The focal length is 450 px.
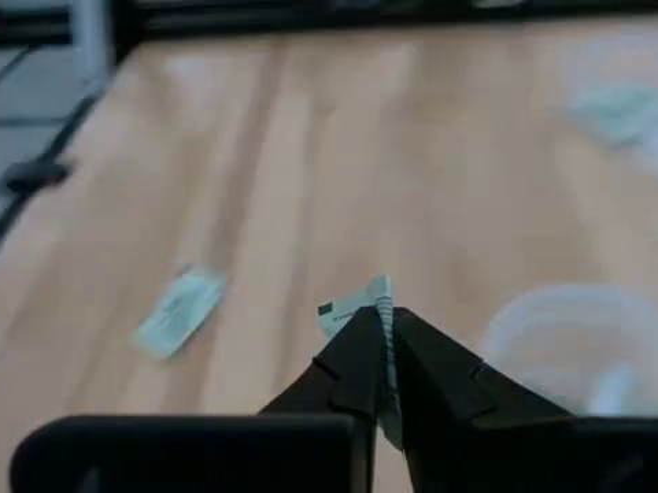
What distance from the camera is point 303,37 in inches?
19.32

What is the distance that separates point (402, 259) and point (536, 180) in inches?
4.90

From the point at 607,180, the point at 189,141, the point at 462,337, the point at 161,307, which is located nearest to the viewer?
the point at 462,337

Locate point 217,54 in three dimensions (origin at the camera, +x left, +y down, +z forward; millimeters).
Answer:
(122, -210, 485)

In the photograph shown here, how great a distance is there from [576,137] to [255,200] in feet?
0.85

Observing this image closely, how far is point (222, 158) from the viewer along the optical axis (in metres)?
0.37

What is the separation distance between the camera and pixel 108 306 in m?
0.29

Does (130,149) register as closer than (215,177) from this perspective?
No

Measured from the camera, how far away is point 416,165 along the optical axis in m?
0.34

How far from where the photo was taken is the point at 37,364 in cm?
26.8

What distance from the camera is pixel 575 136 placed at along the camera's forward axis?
1.143 ft

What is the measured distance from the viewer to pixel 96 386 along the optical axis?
0.26 metres

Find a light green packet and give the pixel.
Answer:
[381,297]

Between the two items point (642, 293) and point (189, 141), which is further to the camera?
point (189, 141)

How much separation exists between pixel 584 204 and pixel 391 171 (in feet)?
0.46

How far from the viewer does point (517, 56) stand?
16.89 inches

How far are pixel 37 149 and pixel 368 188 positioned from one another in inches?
11.87

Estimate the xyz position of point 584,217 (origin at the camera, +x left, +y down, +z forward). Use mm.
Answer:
(-174, -20, 297)
